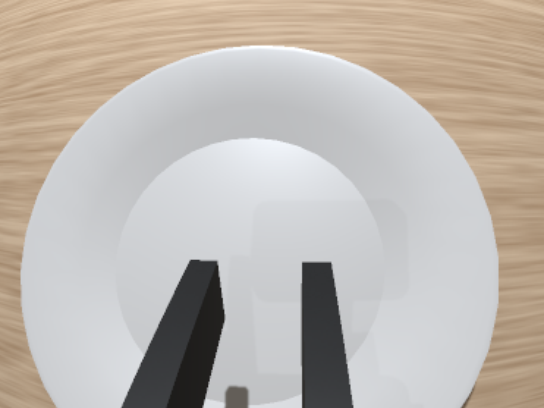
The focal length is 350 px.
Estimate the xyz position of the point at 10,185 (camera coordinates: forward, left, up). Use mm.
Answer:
(171, 160, 9)

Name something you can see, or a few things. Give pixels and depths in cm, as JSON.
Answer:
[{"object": "plate", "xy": [261, 207], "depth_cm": 15.0}]

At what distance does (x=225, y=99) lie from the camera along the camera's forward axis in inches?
6.36

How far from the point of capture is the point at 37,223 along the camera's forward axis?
5.43 inches

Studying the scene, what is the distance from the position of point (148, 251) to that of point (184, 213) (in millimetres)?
23

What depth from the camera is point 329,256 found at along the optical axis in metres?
0.140

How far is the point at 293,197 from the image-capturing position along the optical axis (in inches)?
5.91

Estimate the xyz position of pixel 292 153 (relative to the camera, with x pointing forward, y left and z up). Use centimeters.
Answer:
(15.7, -0.9, 2.3)

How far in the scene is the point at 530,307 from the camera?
0.414ft

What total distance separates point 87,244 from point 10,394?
10.1 centimetres

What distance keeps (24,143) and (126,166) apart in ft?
0.308

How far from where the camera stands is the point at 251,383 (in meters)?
0.125

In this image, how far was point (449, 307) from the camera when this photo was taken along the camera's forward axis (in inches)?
4.66

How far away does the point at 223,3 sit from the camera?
20.4cm

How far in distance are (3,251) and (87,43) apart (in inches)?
5.94
